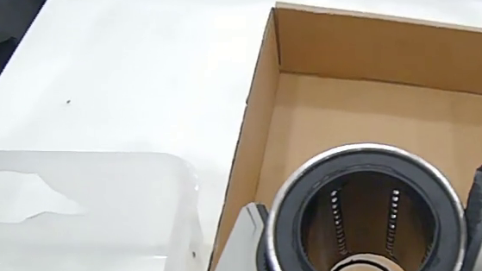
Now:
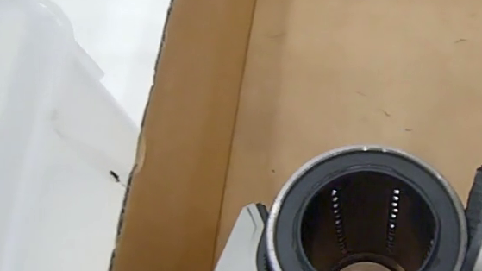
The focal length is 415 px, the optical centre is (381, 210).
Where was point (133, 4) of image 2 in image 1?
[176, 134]
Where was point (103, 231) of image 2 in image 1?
out of view
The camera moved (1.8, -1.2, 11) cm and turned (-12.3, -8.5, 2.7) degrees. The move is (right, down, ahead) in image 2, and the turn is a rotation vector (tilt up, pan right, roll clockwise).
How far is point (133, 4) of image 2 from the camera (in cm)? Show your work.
In image 1: (176, 134)
Lens distortion: too large to triangulate
Estimated depth ≈ 22.8 cm
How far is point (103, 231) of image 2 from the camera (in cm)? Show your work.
In image 1: out of view, so can't triangulate
Estimated depth ≈ 18.9 cm
